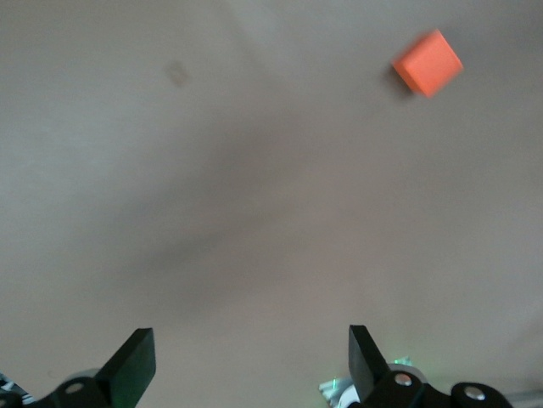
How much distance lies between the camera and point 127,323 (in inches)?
24.34

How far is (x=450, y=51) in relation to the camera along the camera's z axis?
36.5 cm

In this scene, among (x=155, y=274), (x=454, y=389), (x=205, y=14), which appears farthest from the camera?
(x=155, y=274)

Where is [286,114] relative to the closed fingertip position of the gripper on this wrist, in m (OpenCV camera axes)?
(0.027, -0.189, 0.281)

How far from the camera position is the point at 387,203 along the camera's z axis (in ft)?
1.63

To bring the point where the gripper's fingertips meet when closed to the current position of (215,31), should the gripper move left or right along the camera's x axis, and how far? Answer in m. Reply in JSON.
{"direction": "left", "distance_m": 0.062}

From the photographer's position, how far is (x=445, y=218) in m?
0.51

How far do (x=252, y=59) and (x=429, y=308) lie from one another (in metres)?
0.50

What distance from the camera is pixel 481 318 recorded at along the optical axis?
589 mm

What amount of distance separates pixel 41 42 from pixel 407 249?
0.59m

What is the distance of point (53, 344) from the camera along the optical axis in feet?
2.13

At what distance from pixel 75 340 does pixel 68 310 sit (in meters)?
0.08

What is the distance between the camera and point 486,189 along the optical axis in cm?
48.4

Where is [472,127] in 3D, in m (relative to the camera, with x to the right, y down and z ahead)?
(0.271, -0.109, 0.446)

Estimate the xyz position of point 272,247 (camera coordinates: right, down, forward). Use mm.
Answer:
(-2, 65, 537)

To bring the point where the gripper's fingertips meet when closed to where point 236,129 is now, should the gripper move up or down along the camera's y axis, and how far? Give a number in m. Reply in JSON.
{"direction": "up", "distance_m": 0.170}

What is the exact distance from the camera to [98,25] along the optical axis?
0.41 metres

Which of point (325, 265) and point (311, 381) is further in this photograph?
point (311, 381)

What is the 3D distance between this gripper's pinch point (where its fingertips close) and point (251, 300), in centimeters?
43.4

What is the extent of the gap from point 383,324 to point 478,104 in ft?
1.30

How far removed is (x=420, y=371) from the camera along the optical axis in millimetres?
648

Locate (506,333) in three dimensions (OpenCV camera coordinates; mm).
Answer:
(430, 232, 602)

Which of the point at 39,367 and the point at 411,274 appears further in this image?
the point at 39,367

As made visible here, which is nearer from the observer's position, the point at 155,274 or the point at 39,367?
the point at 155,274

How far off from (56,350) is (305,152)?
0.63 m

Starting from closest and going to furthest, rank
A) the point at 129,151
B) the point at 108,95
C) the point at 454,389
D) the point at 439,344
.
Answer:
the point at 454,389 < the point at 108,95 < the point at 129,151 < the point at 439,344

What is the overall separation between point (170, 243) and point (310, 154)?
26.9cm
